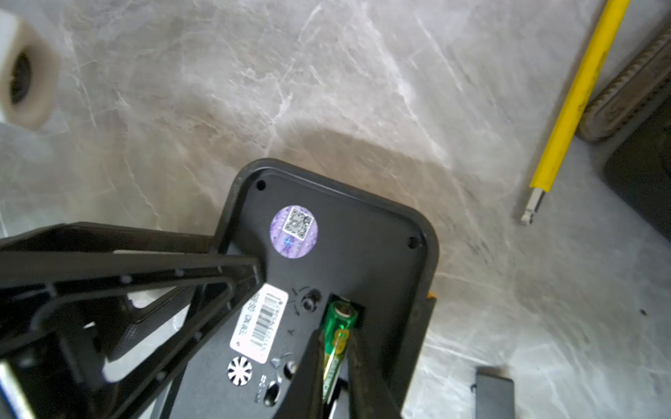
tool tip to the green battery located at x=339, y=318, in tool frame
A rough figure will do. Answer: right: 0cm, then up: 0cm, then forward: 1cm
